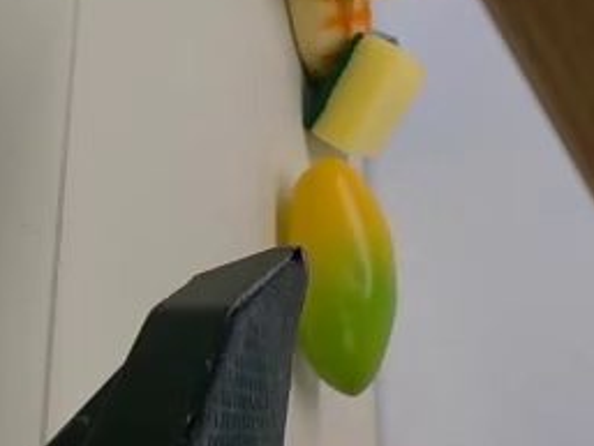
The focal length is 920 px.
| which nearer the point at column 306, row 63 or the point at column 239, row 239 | the point at column 239, row 239 |
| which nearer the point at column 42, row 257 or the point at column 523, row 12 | the point at column 523, row 12 |
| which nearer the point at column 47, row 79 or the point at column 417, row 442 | the point at column 47, row 79 |
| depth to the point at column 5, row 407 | 24.1 cm |
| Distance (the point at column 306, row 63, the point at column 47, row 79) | 24.1 cm |
